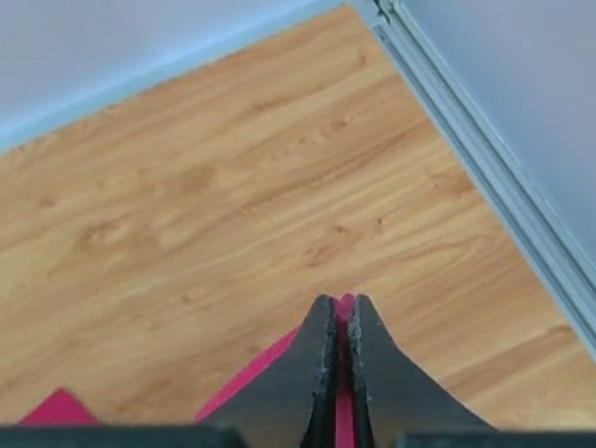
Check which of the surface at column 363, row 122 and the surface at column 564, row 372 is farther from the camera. The surface at column 363, row 122.
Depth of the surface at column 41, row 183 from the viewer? 71.4 centimetres.
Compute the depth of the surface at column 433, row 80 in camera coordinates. 73.9 centimetres.
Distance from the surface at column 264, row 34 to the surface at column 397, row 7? 16.5 centimetres.
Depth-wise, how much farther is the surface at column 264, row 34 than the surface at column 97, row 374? 16.1 centimetres.
